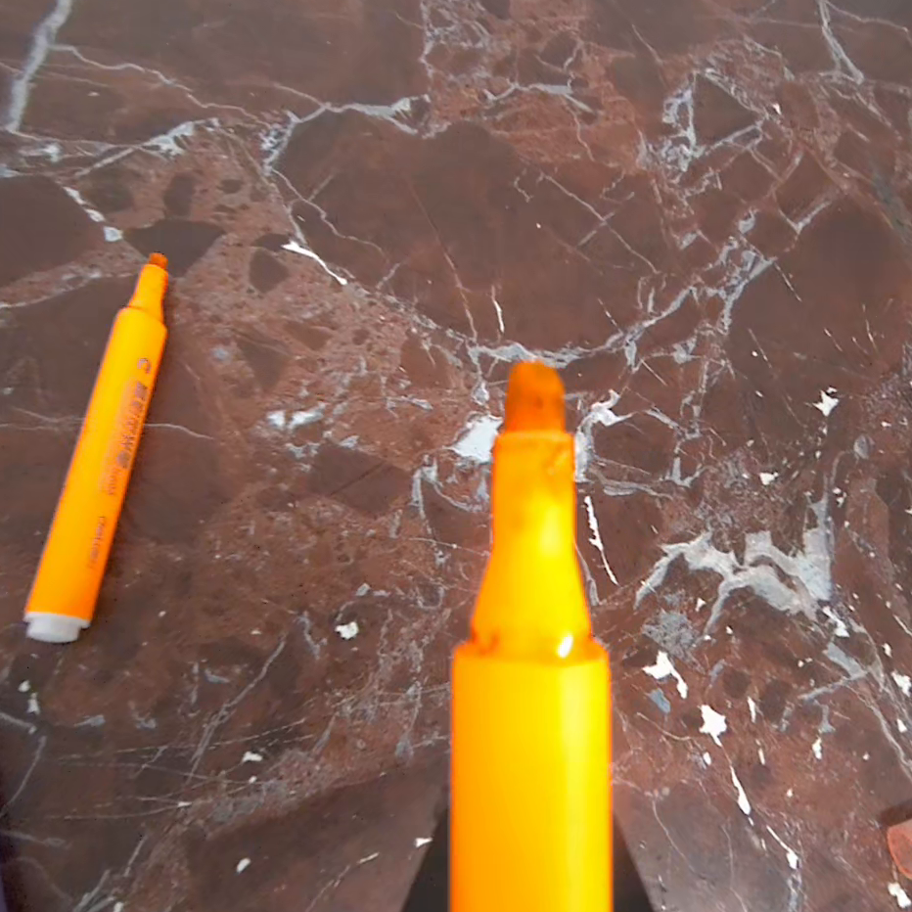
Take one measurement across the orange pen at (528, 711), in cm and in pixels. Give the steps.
True span ≈ 1.5 cm
Opposite edges: (452, 711), (610, 711)
Span in pixels = 610 - 452 = 158 px
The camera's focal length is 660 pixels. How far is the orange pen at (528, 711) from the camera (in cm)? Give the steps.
Distance from the camera = focal length × true span / span in pixels = 660 × 1.5 / 158 = 6.3 cm
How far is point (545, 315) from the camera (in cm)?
27.0
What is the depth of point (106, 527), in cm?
19.4
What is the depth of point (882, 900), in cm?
22.1
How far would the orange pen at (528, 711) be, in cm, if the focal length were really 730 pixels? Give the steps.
Distance from the camera = focal length × true span / span in pixels = 730 × 1.5 / 158 = 6.9 cm
